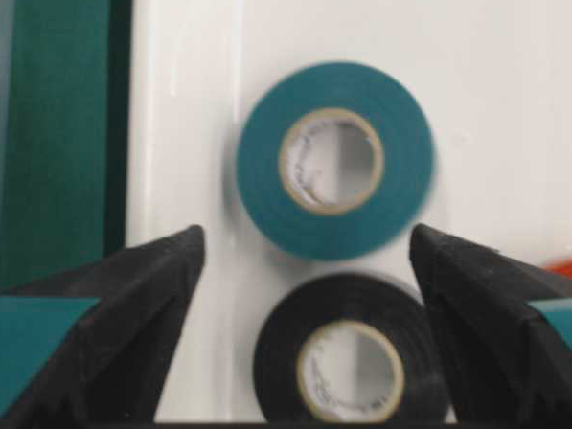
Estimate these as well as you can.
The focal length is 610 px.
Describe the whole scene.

Two ring-shaped objects that look like rolls of tape, one teal and one black, lie on a pale surface. Dark gripper fingers reach in from the lower left and lower right, with teal areas at the edges beside them. A dark green strip runs down the left side, and a bit of red-orange shows at the right edge.

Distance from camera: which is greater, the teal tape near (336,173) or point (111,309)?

teal tape near (336,173)

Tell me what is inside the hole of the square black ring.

The black ring is round; only the pale surface shows through.

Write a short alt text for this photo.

Gripper over teal and black rings

